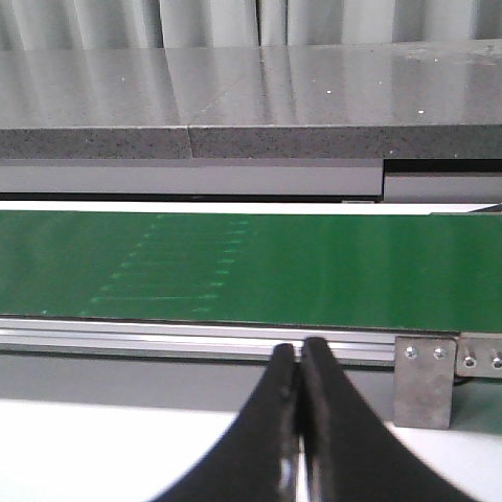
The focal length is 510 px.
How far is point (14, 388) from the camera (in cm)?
35.9
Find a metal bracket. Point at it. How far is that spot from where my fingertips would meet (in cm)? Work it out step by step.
Where the fingertips would meet: at (306, 379), depth ≈ 11.7 cm
Metal bracket: at (423, 360), depth ≈ 28.2 cm
Ahead = object depth - fingertip depth = 28.2 - 11.7 = 16.5 cm
Right of the fingertips ≈ 6.5 cm
Down from the fingertips ≈ 3.4 cm
Total distance = √(ahead² + right² + down²) = √(16.5² + 6.5² + 3.4²) = 18.1 cm
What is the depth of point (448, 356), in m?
0.279
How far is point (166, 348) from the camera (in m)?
0.312
